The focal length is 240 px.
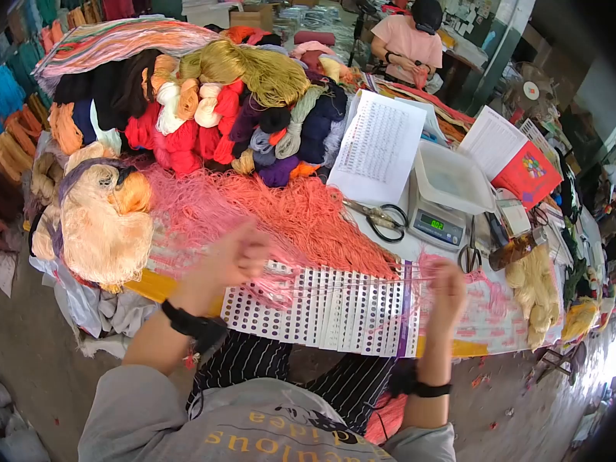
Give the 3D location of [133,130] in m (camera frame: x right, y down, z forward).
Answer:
(-0.434, -0.258, 0.437)

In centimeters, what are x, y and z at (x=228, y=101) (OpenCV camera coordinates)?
(-16.1, -27.2, 42.3)

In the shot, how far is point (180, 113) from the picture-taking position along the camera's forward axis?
0.42m

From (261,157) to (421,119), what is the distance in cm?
41.6

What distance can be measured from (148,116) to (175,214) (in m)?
0.27

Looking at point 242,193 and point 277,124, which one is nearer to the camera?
point 277,124

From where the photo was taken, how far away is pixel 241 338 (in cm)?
53.6

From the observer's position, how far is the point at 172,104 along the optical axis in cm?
41.2

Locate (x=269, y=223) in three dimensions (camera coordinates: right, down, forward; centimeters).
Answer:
(-9.0, -1.8, 55.8)

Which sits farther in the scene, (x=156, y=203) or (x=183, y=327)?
(x=156, y=203)

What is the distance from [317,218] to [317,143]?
179mm

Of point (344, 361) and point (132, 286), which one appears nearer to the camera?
point (132, 286)

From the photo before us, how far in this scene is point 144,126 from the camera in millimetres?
450

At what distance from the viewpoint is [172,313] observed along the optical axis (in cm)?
29.9

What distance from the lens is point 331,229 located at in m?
0.57

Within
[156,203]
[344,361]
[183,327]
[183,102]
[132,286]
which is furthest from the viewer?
[344,361]

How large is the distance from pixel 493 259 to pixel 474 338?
0.964 feet

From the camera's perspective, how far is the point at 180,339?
0.30 meters

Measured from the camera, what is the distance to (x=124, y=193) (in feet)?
1.51

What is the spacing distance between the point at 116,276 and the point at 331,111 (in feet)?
2.10

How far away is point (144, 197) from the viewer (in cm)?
51.4

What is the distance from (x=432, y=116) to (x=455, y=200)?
518mm

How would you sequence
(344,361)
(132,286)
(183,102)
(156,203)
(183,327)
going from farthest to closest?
(344,361)
(156,203)
(132,286)
(183,102)
(183,327)
